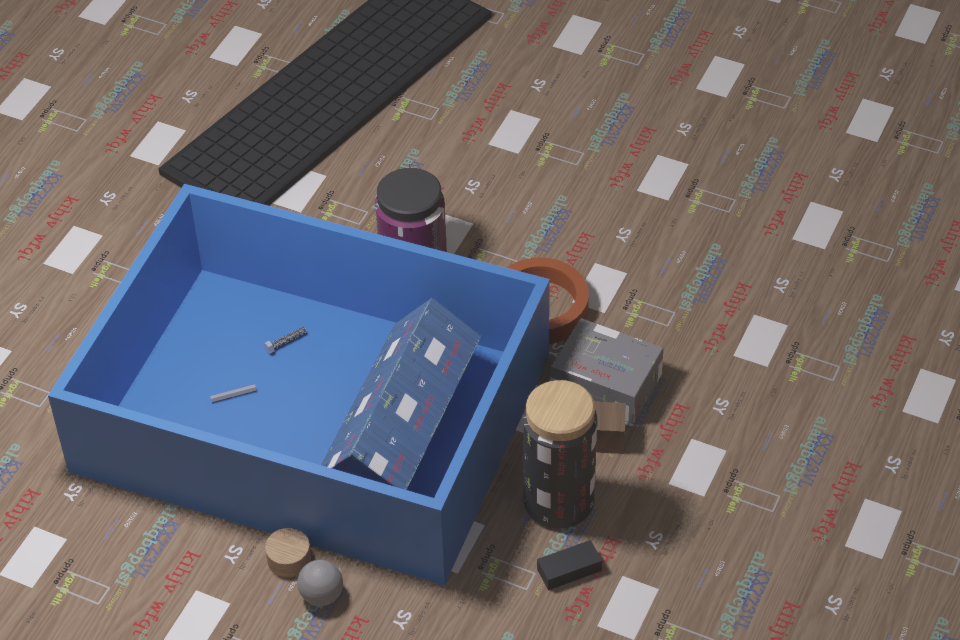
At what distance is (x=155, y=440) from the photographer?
2038mm

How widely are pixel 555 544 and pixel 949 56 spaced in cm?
83.7

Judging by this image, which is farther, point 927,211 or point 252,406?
point 927,211

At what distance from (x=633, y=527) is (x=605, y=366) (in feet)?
0.568

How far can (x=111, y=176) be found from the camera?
2.411 m

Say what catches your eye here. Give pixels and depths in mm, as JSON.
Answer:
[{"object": "box", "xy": [610, 366], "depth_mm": 2159}]

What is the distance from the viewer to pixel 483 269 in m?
2.146

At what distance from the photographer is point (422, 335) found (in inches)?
83.64

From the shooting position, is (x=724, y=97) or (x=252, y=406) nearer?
(x=252, y=406)

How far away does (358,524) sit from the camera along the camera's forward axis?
6.620ft

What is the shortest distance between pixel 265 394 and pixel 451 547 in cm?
28.9

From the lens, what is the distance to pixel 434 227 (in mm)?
2227

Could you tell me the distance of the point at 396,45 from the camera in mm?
2524

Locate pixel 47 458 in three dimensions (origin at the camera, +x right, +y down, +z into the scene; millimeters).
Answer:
(-431, 138, 2150)

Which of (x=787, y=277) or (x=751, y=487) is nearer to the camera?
(x=751, y=487)

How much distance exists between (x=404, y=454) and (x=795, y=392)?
418 millimetres

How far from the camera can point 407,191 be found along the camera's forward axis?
2219 mm

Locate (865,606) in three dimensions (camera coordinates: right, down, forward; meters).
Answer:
(0.361, 0.268, 2.018)
